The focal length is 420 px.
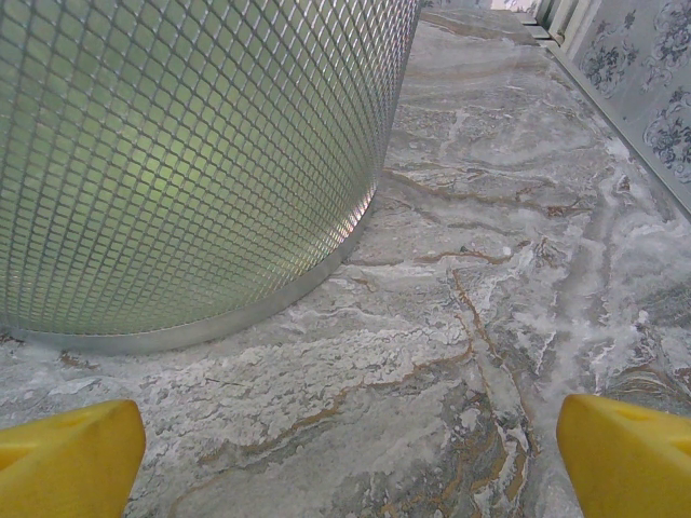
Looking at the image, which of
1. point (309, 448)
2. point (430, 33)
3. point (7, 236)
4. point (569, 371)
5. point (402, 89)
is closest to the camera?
point (7, 236)

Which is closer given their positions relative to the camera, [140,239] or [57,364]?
[140,239]

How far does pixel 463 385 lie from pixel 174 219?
4.60 inches

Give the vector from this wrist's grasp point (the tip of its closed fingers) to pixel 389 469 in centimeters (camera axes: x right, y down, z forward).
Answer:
(1.3, 3.4, 4.5)

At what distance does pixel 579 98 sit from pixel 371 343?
0.248 meters

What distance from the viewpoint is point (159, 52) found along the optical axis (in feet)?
0.240

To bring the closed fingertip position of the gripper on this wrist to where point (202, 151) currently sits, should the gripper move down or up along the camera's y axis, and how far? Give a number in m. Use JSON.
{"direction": "up", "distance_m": 0.060}

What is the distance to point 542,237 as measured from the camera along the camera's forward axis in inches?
8.21

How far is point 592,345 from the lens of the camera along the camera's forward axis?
0.173m

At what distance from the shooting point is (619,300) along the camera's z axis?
0.188 m

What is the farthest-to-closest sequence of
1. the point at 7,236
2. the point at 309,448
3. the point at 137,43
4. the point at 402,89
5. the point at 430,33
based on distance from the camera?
the point at 430,33, the point at 402,89, the point at 309,448, the point at 7,236, the point at 137,43

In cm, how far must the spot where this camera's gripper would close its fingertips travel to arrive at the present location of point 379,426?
5.9

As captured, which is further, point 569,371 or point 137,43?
point 569,371

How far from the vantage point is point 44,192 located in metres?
0.090

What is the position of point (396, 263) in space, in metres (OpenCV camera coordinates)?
(0.023, 0.002, 0.192)

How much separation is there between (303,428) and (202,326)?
5.3cm

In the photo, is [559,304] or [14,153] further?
[559,304]

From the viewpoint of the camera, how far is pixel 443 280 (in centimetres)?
18.8

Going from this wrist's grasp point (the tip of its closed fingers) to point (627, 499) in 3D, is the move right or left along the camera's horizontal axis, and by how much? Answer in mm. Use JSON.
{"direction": "right", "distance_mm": 48}

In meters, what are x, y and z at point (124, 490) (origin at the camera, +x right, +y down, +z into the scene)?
(-0.046, 0.048, 0.087)

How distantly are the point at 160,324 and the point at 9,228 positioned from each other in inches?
2.40

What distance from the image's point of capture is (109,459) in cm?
8.2

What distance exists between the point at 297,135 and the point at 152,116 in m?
0.036

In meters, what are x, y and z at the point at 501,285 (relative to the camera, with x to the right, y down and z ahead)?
(0.069, 0.012, 0.189)

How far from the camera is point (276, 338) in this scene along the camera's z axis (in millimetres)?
165

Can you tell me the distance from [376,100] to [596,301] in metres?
0.135

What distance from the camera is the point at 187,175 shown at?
0.321 feet
